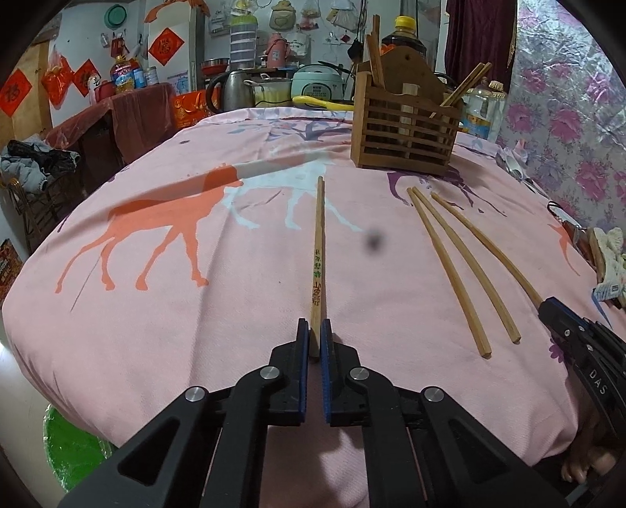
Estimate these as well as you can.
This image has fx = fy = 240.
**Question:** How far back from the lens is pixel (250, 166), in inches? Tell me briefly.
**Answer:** The distance between the lens and pixel (250, 166) is 10.5 inches.

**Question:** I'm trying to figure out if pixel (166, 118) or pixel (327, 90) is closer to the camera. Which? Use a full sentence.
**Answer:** Comparing pixel (166, 118) with pixel (327, 90), the nearer to the camera is pixel (327, 90).

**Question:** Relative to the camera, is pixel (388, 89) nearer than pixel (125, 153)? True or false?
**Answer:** true

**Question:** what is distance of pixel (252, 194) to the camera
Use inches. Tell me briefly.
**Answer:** The camera's distance to pixel (252, 194) comes out to 9.3 inches.

